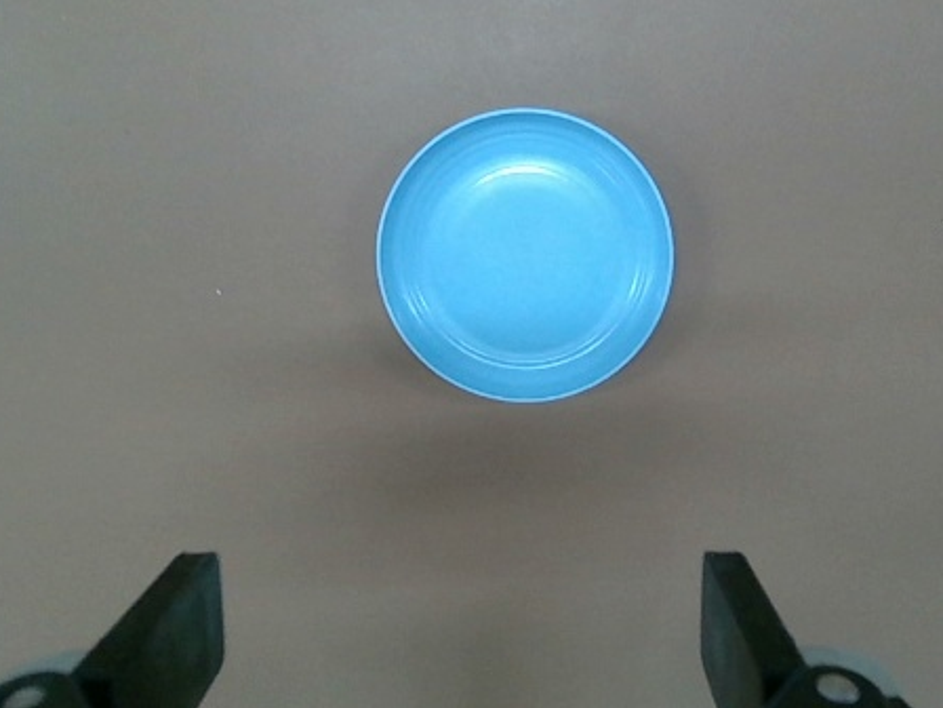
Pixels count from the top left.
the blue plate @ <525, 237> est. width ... 19.6 centimeters
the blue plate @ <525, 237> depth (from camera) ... 55.5 centimeters
